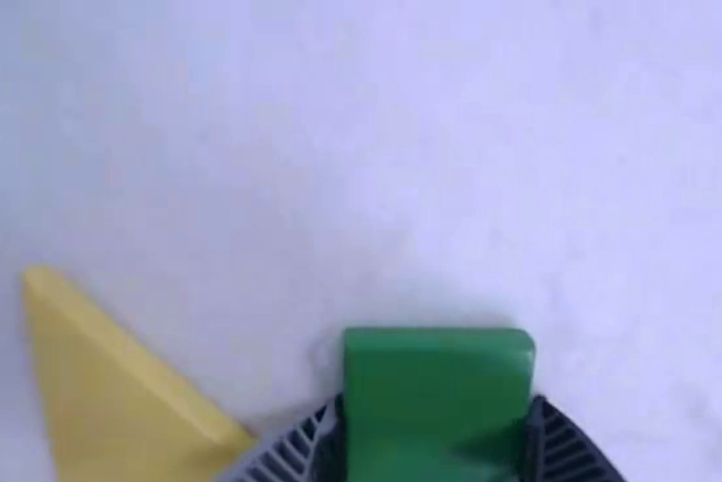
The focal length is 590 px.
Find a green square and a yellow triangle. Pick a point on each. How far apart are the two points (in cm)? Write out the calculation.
Green square: at (437, 397), depth ≈ 11.5 cm
Yellow triangle: at (140, 443), depth ≈ 12.2 cm
Gap across the image ≈ 6.1 cm
Depth gap = 12.2 − 11.5 = 0.7 cm
Straight-line distance = √(gap across the image² + depth gap²) = √(6.1² + 0.7²) = 6.1 cm
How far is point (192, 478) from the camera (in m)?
0.12
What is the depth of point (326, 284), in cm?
12.0
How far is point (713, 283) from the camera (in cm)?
12.1
